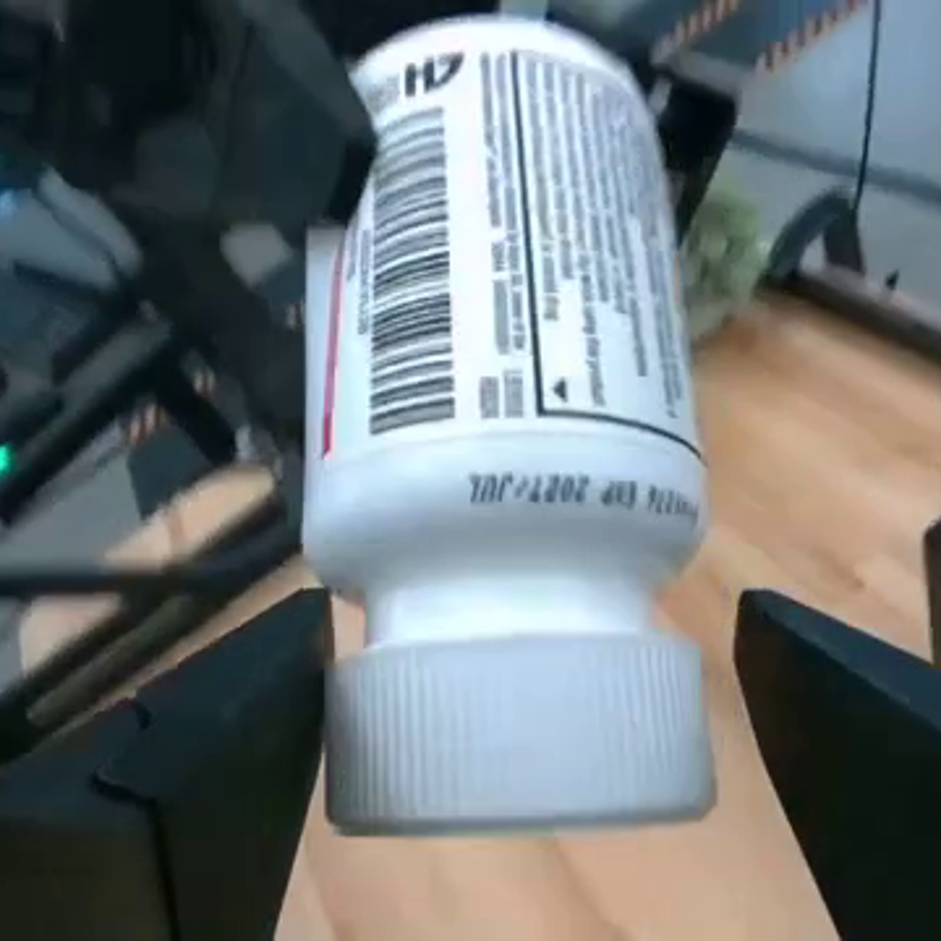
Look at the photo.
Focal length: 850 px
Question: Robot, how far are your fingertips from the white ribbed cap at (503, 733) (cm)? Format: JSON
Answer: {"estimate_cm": 2.8}

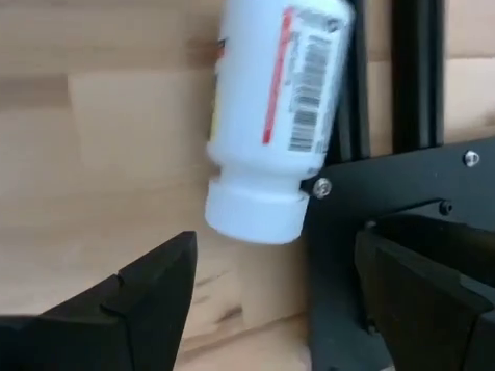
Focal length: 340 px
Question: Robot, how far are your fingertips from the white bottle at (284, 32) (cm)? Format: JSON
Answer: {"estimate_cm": 7.0}

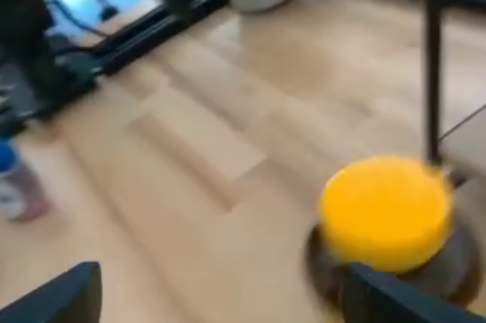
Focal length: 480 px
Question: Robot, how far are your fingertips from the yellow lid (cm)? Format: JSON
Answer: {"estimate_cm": 9.8}

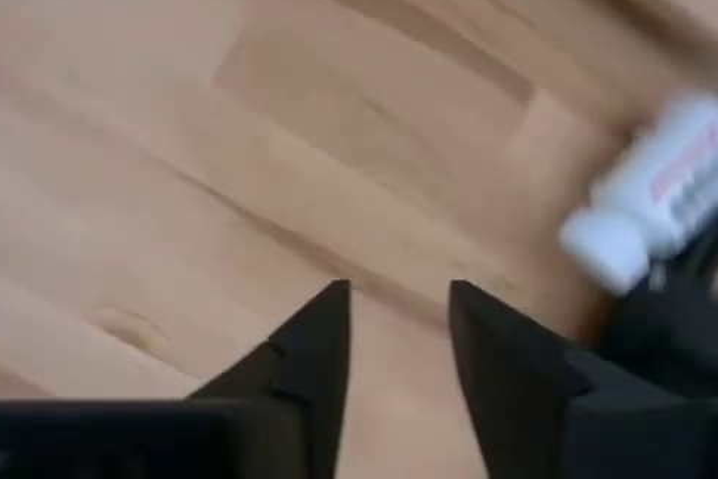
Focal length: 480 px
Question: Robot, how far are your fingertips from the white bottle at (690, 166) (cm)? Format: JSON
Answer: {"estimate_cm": 18.8}

